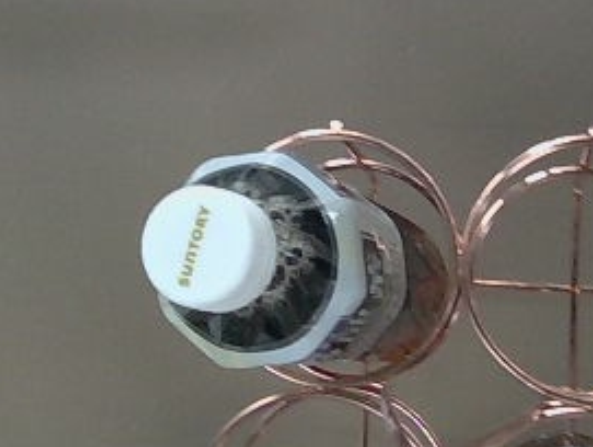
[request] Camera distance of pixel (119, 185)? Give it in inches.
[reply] 23.5
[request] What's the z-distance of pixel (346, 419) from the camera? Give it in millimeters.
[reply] 556
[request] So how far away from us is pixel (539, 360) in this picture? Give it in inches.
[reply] 21.3
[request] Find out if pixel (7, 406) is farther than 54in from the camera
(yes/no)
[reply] no
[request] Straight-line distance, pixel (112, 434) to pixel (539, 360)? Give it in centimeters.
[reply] 24.2
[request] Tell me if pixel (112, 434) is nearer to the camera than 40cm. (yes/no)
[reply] no
